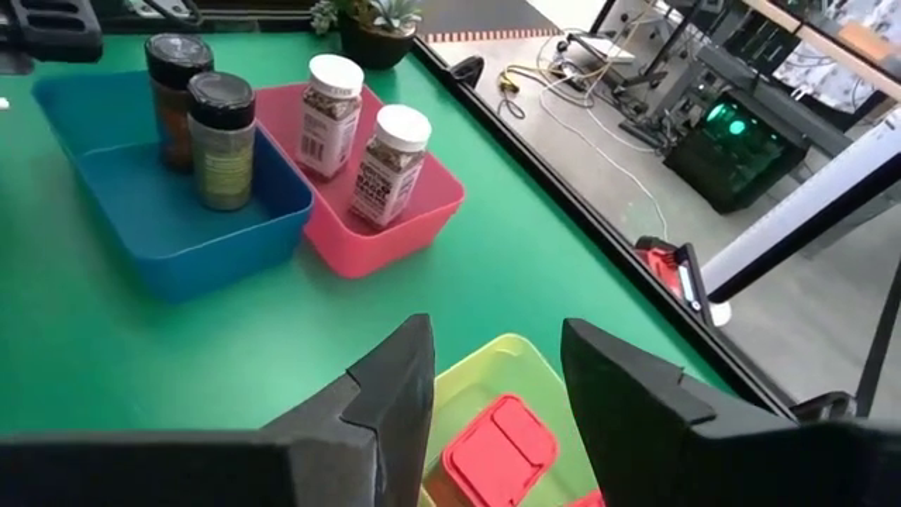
Q1. distance from fingertips to the blue tray located at x=185, y=231 (mm)?
A1. approximately 344 mm

Q2. Is the pink tray located at x=380, y=252 leftward or rightward of the gripper?
A2. left

Q3. How far does the TCP still need to travel forward to reach the level of the pink tray located at x=380, y=252 (mm)?
A3. approximately 257 mm

